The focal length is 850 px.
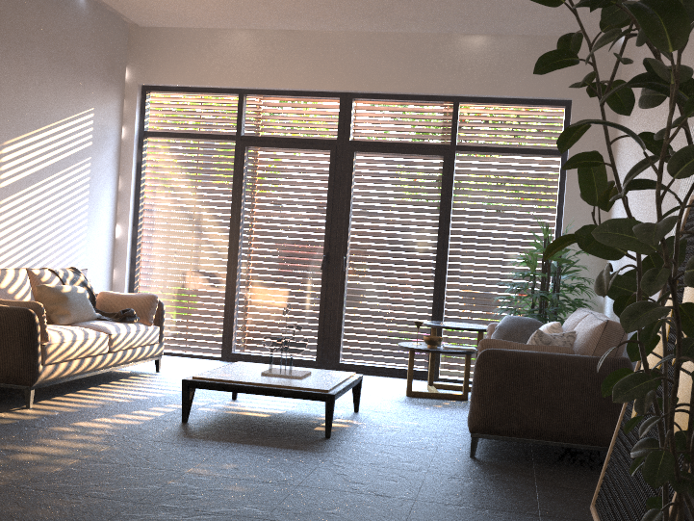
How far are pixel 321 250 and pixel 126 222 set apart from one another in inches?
84.3

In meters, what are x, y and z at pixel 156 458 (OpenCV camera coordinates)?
(-1.05, 1.09, 4.66)

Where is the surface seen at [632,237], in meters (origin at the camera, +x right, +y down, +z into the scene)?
(0.73, -0.06, 2.19)

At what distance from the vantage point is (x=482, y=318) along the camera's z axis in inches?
342

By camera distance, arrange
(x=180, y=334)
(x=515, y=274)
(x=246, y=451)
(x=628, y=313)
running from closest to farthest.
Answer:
(x=628, y=313) < (x=246, y=451) < (x=515, y=274) < (x=180, y=334)

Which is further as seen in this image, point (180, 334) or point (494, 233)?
point (180, 334)

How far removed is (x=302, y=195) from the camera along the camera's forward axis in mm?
9071

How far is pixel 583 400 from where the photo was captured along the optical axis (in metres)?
5.07

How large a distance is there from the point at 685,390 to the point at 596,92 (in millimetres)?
1136

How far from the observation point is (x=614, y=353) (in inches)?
203

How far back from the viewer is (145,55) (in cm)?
923

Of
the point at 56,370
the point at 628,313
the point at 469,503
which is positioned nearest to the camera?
the point at 628,313

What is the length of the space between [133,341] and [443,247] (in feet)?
10.7

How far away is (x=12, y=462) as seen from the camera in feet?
14.3

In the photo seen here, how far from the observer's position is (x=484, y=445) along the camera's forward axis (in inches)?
222

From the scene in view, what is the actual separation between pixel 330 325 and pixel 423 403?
1947 mm

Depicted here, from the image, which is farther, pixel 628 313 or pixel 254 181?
pixel 254 181

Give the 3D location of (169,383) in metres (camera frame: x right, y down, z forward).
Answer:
(-1.52, 1.06, 7.31)

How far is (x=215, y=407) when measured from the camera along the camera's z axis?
249 inches

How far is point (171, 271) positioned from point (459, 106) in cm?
355

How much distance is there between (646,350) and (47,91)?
641 centimetres

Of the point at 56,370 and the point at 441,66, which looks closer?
the point at 56,370

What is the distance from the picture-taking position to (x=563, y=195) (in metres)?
8.50
